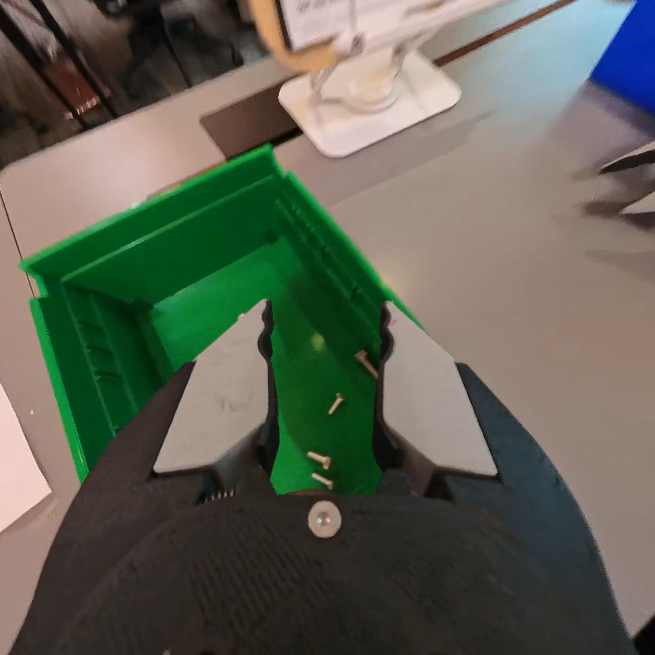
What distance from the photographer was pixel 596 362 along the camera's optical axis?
26.7 cm

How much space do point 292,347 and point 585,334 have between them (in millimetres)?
296

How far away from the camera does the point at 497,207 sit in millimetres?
331

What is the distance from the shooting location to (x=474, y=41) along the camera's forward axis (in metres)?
0.437

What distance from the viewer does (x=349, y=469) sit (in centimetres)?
24.1

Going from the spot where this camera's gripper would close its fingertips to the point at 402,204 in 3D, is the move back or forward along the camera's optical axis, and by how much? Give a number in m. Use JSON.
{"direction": "forward", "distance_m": 0.183}

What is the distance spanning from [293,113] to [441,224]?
26.5cm

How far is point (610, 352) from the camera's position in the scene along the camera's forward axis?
0.885 feet

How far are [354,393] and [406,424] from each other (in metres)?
0.195

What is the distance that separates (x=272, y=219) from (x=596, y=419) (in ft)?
1.200

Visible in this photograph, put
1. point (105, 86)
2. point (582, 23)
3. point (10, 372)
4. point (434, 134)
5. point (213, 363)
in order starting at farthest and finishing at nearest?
point (105, 86)
point (582, 23)
point (434, 134)
point (10, 372)
point (213, 363)

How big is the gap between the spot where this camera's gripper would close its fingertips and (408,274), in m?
0.182

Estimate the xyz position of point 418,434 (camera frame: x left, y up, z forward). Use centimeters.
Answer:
(-2.3, -2.7, 6.9)

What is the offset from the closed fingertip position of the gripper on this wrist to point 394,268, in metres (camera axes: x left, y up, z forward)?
(-0.075, 0.051, 0.155)

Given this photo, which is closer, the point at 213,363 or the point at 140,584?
the point at 140,584

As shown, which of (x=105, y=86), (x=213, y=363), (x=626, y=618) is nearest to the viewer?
(x=213, y=363)

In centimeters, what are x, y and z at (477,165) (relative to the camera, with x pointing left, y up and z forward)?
(-19.3, 20.8, 35.3)

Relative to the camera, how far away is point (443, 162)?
0.357 m

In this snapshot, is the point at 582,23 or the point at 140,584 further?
the point at 582,23

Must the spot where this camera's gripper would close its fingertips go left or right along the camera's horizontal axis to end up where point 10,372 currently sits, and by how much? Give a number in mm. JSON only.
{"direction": "left", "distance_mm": 322}

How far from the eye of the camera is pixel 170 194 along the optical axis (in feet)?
0.720

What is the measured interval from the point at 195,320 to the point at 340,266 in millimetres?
169

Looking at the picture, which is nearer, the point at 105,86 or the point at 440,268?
the point at 440,268

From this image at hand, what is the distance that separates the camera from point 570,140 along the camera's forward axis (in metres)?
0.363

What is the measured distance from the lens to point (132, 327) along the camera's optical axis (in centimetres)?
27.5

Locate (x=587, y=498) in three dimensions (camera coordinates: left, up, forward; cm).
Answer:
(-21.8, -14.4, 23.1)

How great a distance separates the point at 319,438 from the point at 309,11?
354mm
